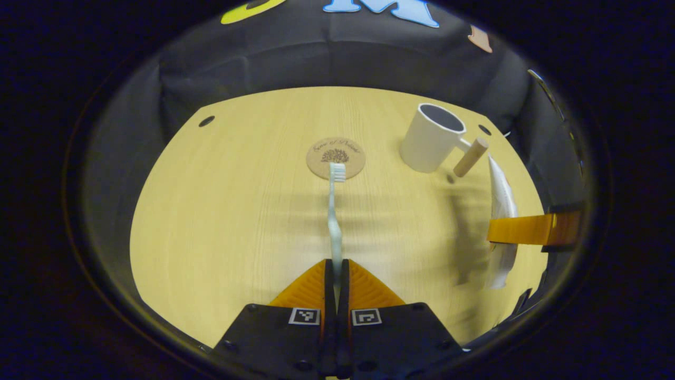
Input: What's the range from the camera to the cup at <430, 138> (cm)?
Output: 18.9 cm
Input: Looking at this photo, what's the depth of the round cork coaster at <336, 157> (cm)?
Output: 24.6 cm
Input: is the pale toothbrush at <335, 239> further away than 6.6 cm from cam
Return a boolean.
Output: True
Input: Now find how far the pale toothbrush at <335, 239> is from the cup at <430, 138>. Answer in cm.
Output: 18.6 cm
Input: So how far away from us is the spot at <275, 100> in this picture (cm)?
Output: 36.4 cm
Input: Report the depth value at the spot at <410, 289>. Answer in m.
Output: 0.152 m
